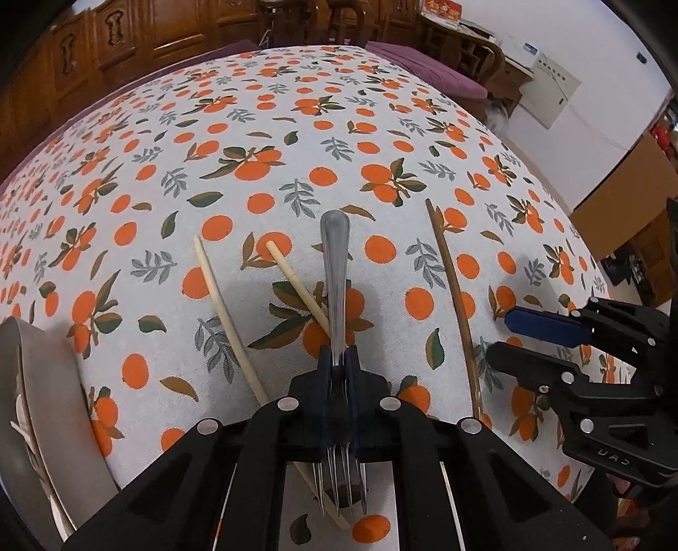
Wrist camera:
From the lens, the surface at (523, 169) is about 27 cm away.
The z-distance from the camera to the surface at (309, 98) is 24 cm.
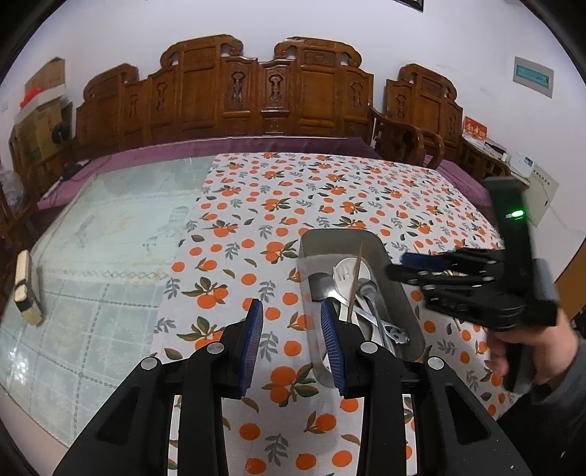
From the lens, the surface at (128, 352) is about 22 cm away.
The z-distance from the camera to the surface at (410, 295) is 31 cm.
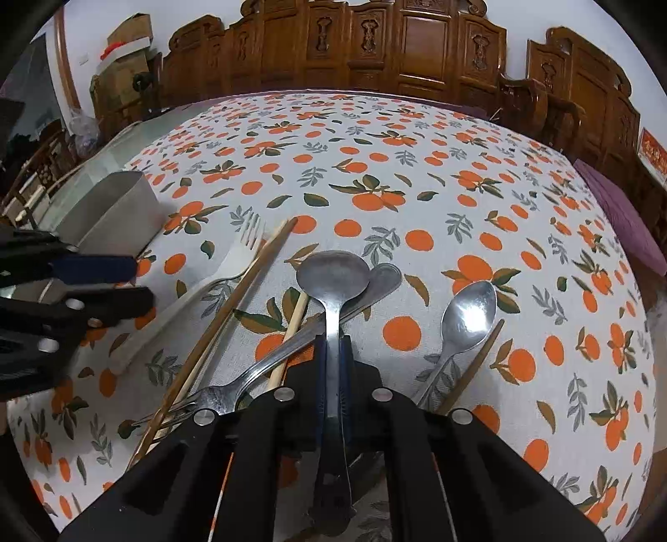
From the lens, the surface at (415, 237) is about 18 cm away.
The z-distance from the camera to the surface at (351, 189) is 22 cm.
